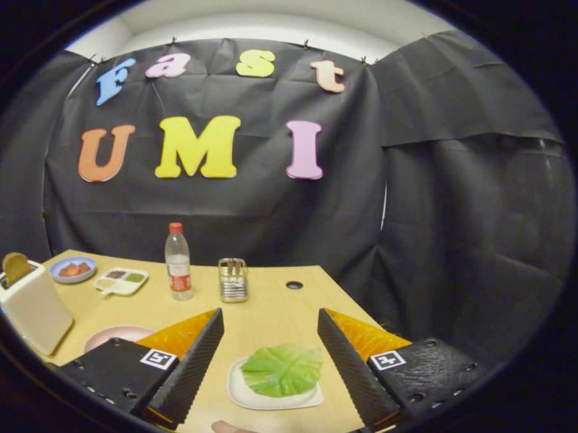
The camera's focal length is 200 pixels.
Say the depth of the point at x=434, y=306.
57.5 cm
camera to the point at x=227, y=292 distance pls
48.5 cm
Estimate the distance from the camera to the point at x=142, y=127.
64.7 cm
How far does the point at x=335, y=295 lie from the point of view of this shot?
55.6 cm
For this image, determine the depth of the point at x=389, y=325.
77.3 cm
The point at x=300, y=291 or the point at x=323, y=158, farther from camera?
The point at x=323, y=158
Distance between the point at x=389, y=325 and the point at x=300, y=291 please
62.5 cm
The point at x=335, y=295 to the point at x=142, y=127, how far?
109.4 cm
